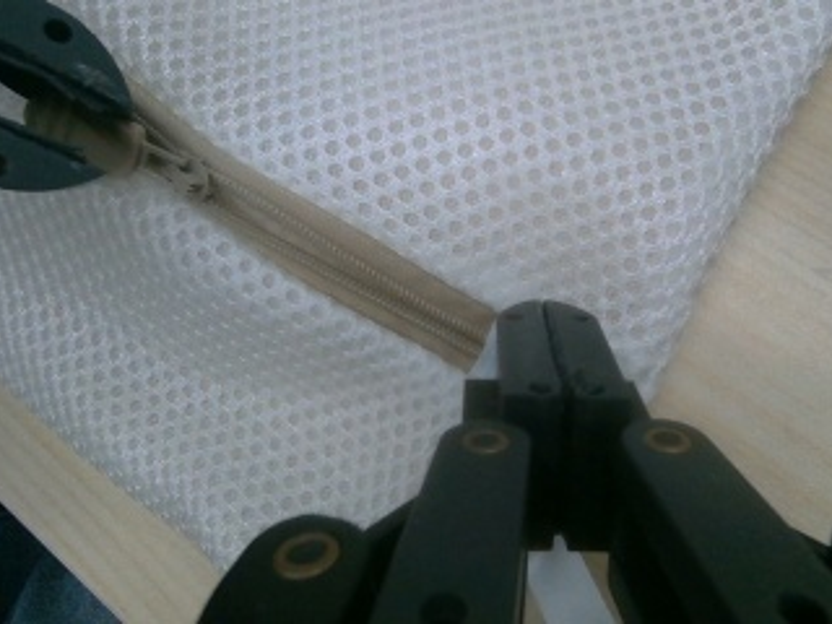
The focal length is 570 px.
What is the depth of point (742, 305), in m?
0.108
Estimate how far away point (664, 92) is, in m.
0.110
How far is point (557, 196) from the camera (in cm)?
11.0
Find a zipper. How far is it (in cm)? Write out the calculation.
Location: (331, 256)
Edge pixels: (114, 123), (482, 338)
Span in pixels = √((482 - 114)² + (338 - 123)²) = 426 px
True span ≈ 8.5 cm
Depth = focal length · true span / span in pixels = 570 · 8.5 / 426 = 11.4 cm
